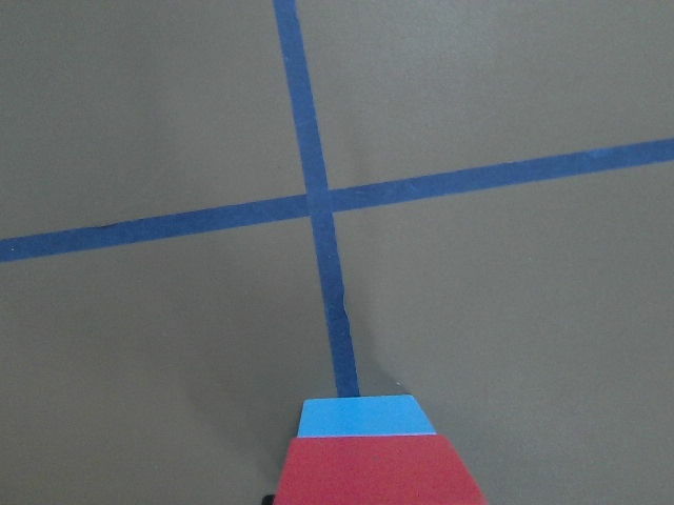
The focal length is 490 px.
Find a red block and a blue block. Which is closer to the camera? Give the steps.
Red block: at (417, 468), depth ≈ 13.7 cm
Blue block: at (329, 416), depth ≈ 18.7 cm
Compare the depths: 13.7 < 18.7
Answer: red block
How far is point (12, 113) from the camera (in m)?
0.214
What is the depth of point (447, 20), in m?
0.215
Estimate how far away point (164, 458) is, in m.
0.213
